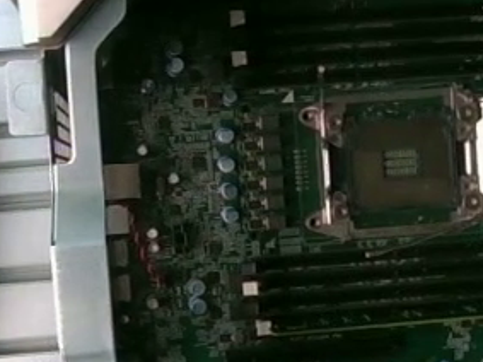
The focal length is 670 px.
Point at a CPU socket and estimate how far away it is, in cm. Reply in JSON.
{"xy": [400, 149], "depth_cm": 35.2}
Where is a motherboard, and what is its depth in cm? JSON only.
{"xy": [384, 200], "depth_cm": 35.2}
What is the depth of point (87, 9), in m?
0.214
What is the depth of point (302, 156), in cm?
35.2
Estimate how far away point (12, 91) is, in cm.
21.7
